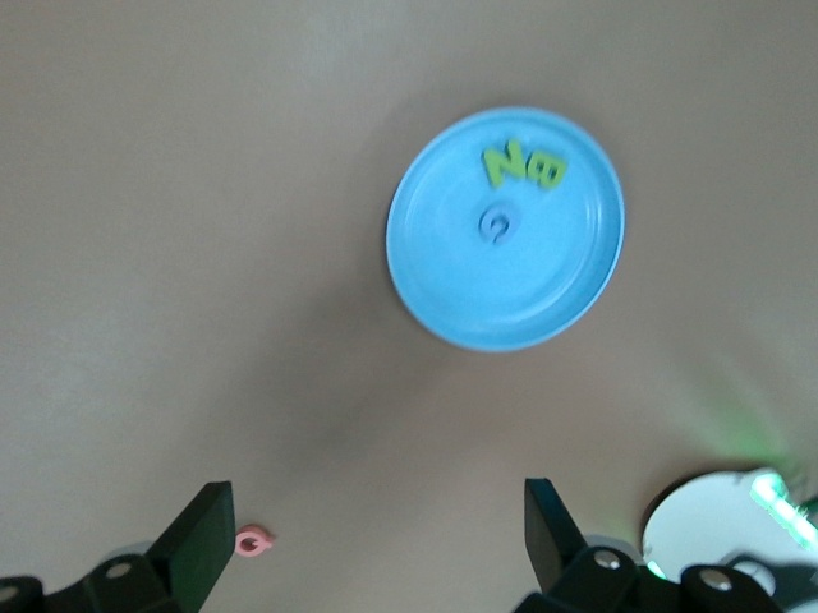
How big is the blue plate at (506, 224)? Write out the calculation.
Real span: about 19.7 cm
Edges: (435, 334), (574, 125)
Span in pixels = sqrt((574 - 435)^2 + (334 - 125)^2) = 251 px
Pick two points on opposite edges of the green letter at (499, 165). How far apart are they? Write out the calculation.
Real span: about 2.9 cm
Edges: (487, 170), (521, 157)
Span in pixels = sqrt((521 - 487)^2 + (170 - 157)^2) = 36 px
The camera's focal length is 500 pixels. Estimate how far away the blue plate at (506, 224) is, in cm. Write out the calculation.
Depth = focal length * real span / span in pixels = 500 * 19.7 / 251 = 39.2 cm
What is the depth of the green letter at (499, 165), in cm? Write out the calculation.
Depth = focal length * real span / span in pixels = 500 * 2.9 / 36 = 40.3 cm
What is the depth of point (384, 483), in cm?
50.5
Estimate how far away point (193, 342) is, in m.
0.433
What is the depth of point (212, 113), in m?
0.369
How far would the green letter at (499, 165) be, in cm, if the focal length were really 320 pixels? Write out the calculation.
Depth = focal length * real span / span in pixels = 320 * 2.9 / 36 = 25.8 cm
